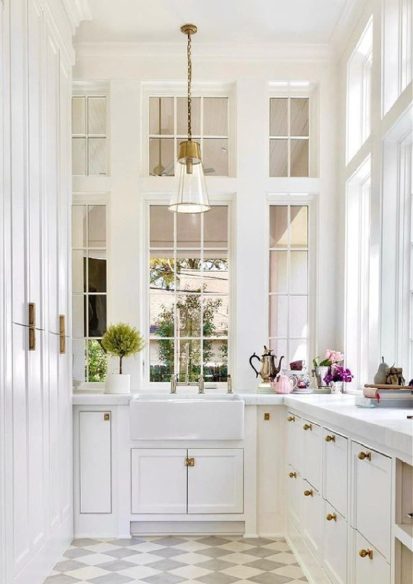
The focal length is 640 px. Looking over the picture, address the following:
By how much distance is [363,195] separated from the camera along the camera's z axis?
446 cm

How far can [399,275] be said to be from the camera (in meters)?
3.48

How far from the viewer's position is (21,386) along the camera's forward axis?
9.61 ft

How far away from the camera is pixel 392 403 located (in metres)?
2.94

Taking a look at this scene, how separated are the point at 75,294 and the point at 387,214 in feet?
7.75

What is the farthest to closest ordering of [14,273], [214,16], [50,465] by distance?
1. [214,16]
2. [50,465]
3. [14,273]

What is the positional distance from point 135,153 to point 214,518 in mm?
2592

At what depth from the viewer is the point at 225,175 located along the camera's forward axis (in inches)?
191

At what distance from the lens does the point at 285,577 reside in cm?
341

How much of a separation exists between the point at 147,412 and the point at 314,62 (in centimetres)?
279

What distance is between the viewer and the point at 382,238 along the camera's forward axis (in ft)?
11.6

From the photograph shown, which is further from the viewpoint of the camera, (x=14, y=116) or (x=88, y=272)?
(x=88, y=272)

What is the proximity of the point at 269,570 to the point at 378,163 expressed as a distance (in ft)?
7.66

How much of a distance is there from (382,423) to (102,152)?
129 inches

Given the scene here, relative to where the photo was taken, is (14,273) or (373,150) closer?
(14,273)

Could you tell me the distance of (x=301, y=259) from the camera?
4836mm

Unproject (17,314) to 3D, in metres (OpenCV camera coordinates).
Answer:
(-0.84, 0.10, 2.86)

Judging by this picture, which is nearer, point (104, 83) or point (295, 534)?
point (295, 534)

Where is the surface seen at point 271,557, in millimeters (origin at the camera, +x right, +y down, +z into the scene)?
(379, 1546, 3748)

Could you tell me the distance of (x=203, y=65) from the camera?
4.73 m

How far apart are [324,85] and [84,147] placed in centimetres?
183

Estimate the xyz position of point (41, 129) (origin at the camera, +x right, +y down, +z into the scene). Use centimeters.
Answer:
(-87, -86, 341)

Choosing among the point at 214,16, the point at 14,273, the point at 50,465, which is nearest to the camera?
the point at 14,273
